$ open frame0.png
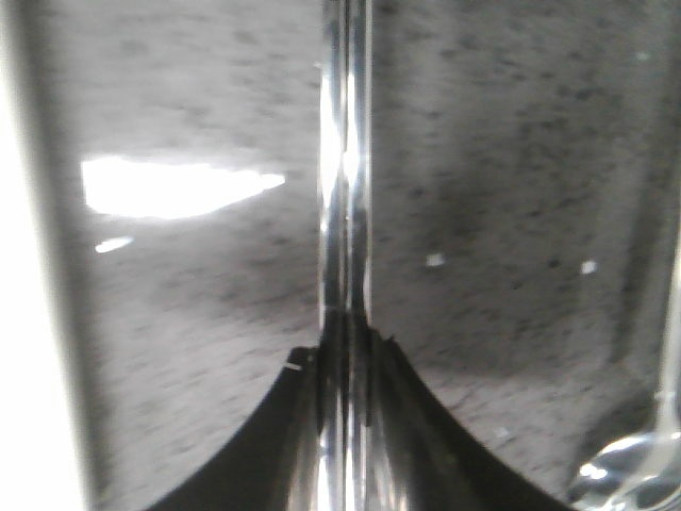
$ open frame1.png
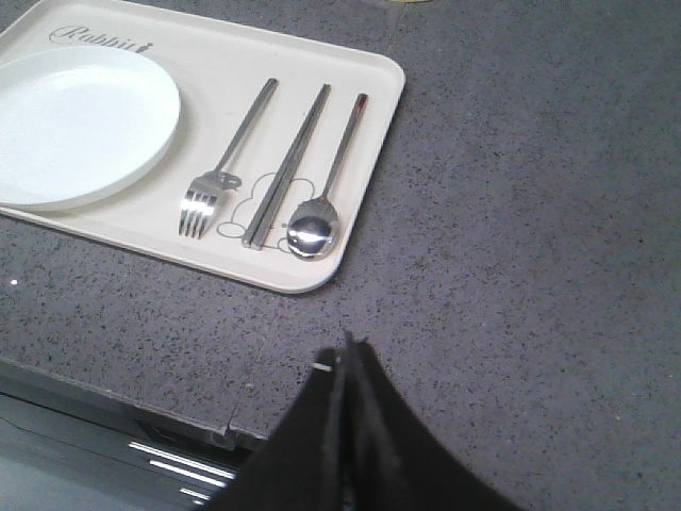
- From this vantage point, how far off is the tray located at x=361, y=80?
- 486 mm
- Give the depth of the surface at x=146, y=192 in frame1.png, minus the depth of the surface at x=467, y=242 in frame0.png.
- 269 mm
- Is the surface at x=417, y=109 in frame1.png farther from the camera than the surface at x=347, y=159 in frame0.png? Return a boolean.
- true
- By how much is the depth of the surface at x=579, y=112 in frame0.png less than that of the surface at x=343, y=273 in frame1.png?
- 244 mm
